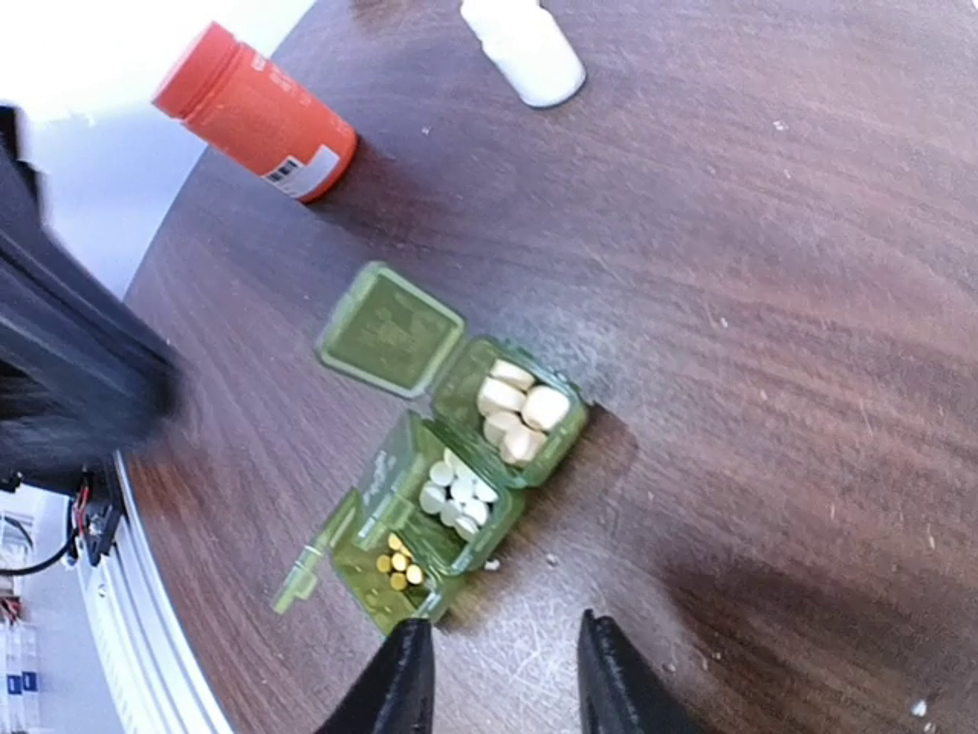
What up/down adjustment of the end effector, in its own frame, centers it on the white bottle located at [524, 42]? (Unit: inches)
5.0 up
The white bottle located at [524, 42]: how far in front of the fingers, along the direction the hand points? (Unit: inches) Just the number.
5.3
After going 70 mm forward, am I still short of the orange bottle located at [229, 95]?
yes
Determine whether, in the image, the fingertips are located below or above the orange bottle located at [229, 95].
below
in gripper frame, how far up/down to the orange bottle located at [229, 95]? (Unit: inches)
4.8 up
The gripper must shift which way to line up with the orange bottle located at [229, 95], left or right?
left
